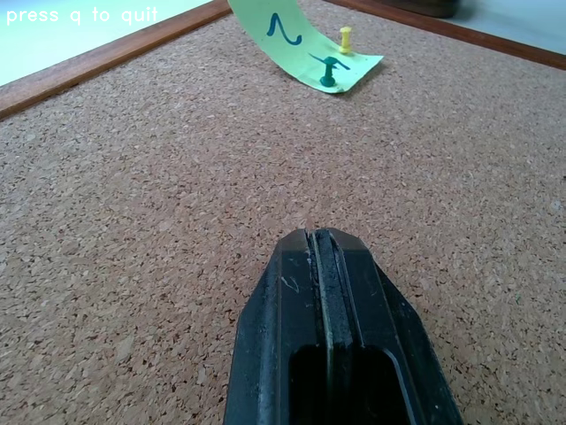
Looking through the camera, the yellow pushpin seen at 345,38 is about 201 millimeters away.
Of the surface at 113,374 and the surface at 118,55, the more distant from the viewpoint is the surface at 118,55.
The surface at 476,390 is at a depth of 89 millimeters.
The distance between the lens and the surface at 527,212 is 131 millimeters.
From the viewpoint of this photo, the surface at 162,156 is 136 millimeters away.
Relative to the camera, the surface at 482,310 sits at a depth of 103 millimeters.
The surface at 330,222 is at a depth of 121 millimeters.
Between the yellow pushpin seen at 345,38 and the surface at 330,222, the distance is 135 millimeters.
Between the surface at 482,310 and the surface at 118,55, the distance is 202 millimeters.
